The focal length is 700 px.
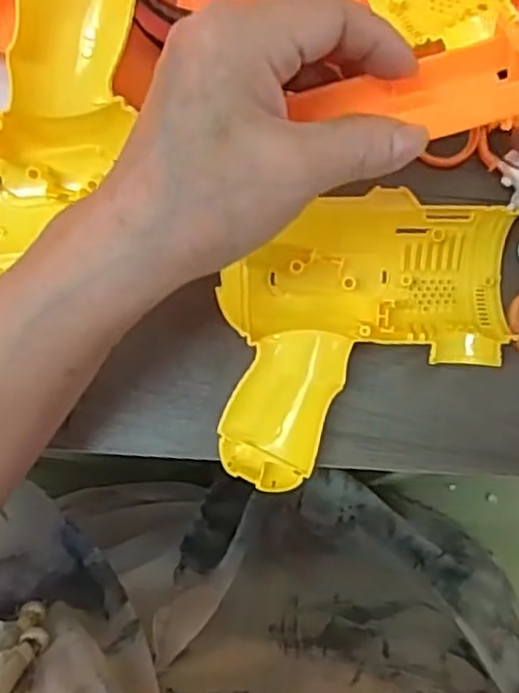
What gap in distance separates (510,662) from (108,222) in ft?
1.296

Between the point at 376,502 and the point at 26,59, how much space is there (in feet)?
1.033

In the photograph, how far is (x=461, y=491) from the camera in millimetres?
491

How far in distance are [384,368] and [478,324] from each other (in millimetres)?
49

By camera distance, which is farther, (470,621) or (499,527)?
(499,527)

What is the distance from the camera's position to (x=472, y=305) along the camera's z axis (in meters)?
0.331

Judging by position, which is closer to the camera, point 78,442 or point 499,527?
point 78,442

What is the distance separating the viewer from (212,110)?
0.210 m

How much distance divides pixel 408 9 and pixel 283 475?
21.1 centimetres

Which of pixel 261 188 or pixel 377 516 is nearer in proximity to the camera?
pixel 261 188

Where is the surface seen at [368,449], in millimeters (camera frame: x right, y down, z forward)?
(51, 49, 324)

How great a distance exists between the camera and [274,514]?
1.325 ft

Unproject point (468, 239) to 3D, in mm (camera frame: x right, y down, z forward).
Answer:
(99, -50, 329)

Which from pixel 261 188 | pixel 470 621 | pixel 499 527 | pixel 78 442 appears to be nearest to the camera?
pixel 261 188

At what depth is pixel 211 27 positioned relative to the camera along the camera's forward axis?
20.7 centimetres

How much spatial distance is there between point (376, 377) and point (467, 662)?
5.37 inches

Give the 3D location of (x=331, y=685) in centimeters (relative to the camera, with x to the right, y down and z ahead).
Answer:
(2.7, 12.9, 25.7)

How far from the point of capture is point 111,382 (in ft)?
1.070

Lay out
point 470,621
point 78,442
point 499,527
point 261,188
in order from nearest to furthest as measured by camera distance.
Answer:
point 261,188, point 78,442, point 470,621, point 499,527

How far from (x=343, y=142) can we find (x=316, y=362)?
0.371ft

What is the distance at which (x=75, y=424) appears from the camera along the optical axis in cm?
32.3

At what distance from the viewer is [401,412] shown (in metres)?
0.325

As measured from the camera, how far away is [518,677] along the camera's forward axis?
444 millimetres
